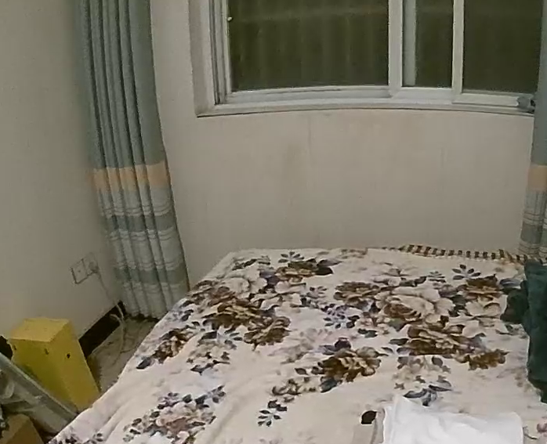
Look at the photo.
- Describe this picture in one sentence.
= A bedroom corner with a large bed under a window, long curtains at either side, and a yellow object on the floor to the left.
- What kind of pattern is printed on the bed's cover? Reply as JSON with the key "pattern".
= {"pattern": "floral"}
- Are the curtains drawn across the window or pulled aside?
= Pulled aside
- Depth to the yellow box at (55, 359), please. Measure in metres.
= 1.56
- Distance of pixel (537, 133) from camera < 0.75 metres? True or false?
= false
